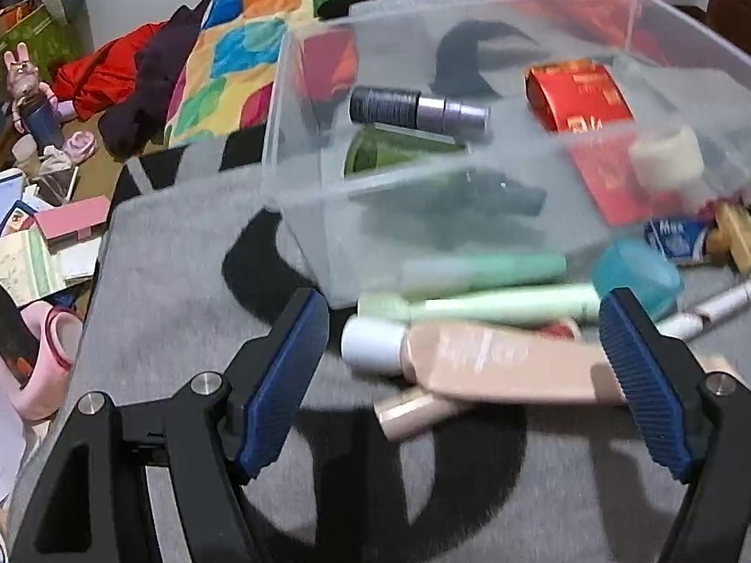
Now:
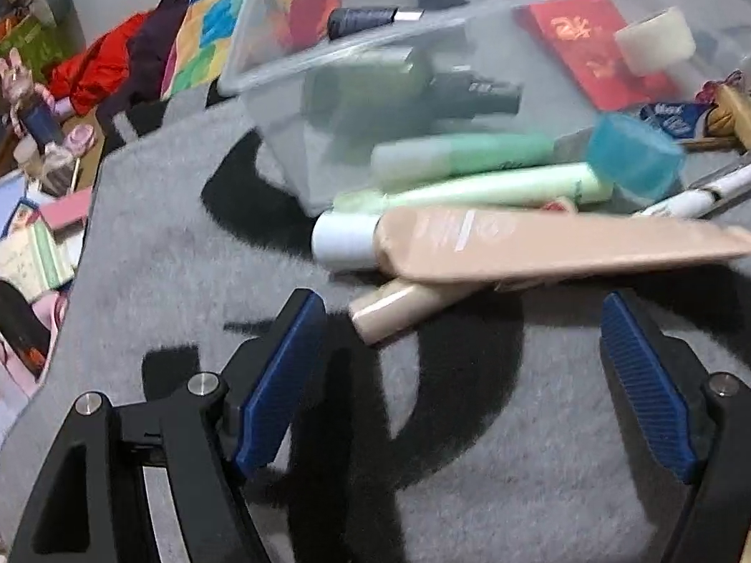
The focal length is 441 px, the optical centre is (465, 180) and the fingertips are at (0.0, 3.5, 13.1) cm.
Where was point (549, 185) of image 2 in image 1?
[559, 306]
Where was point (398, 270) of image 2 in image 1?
[421, 384]
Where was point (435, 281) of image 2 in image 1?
[454, 397]
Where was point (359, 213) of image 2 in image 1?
[385, 320]
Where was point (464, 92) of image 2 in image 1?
[484, 195]
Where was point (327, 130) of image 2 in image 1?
[351, 224]
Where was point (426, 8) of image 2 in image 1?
[446, 91]
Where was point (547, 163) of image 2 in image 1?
[558, 281]
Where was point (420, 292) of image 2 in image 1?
[439, 402]
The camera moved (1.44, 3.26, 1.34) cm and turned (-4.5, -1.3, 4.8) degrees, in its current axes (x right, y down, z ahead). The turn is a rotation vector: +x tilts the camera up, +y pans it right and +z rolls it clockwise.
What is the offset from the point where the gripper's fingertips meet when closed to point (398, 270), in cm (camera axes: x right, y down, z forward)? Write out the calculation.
In image 1: (421, 384)
Lens distortion: too large to triangulate
Depth by eye ≈ 13.5 cm
Right of the camera = (x − centre x) × depth ÷ focal length = (398 − 465) × 13.5 ÷ 441 = -2.1 cm
Down from the camera = (y − centre y) × depth ÷ focal length = (270 − 180) × 13.5 ÷ 441 = 2.8 cm
From the fingertips = (right, down, depth) − fingertips = (-2.1, 2.8, 13.5) − (0.0, 3.5, 13.1) = (-2.1, -0.7, 0.4) cm
Would the fingertips close on that exact spot? maybe
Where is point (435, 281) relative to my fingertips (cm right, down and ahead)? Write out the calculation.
In image 1: (454, 397)
Lens distortion: too large to triangulate
Depth by eye ≈ 13.2 cm
Right of the camera = (x − centre x) × depth ÷ focal length = (435 − 465) × 13.2 ÷ 441 = -0.9 cm
Down from the camera = (y − centre y) × depth ÷ focal length = (281 − 180) × 13.2 ÷ 441 = 3.0 cm
From the fingertips = (right, down, depth) − fingertips = (-0.9, 3.0, 13.2) − (0.0, 3.5, 13.1) = (-0.9, -0.5, 0.1) cm
Would the fingertips close on that exact spot? yes
